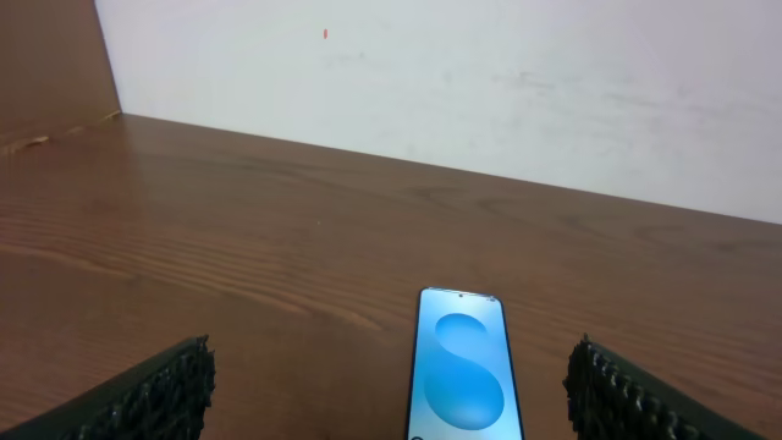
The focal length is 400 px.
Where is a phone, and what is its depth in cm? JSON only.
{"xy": [462, 403], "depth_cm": 26.4}
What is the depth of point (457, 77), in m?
0.550
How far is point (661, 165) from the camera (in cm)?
56.6
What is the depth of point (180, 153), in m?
0.560
